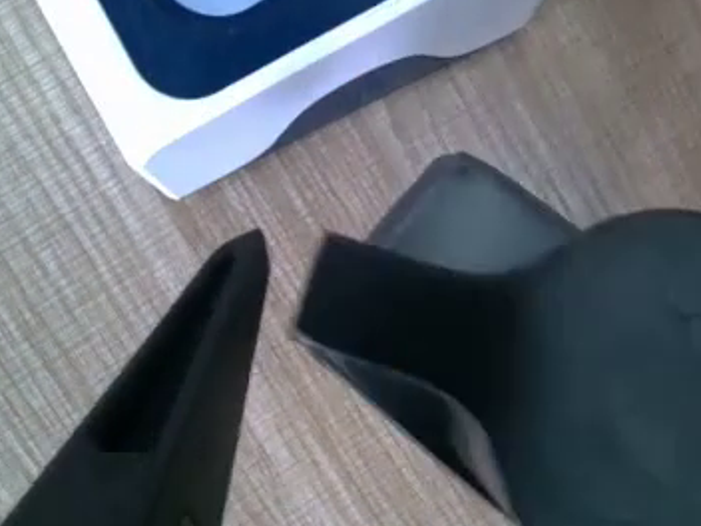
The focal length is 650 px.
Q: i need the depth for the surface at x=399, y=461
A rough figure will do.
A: About 17 centimeters
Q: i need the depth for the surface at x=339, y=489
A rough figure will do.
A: About 17 centimeters
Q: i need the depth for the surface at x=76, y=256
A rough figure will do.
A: About 17 centimeters
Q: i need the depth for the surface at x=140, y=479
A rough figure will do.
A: About 8 centimeters
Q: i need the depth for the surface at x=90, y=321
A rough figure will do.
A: About 17 centimeters
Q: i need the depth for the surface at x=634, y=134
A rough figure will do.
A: About 17 centimeters
